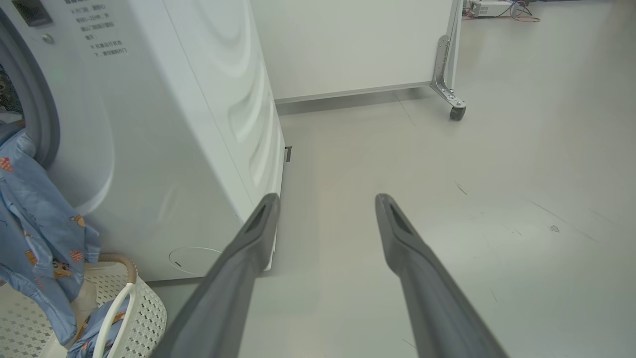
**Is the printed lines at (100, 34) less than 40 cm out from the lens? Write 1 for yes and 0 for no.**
1

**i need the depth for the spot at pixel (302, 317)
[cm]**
around 44.5 cm

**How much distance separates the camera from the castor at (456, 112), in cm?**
around 84.7 cm

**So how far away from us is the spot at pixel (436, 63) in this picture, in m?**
around 0.908 m

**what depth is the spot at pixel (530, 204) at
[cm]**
around 55.7 cm

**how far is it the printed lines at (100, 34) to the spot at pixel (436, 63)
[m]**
around 1.024 m

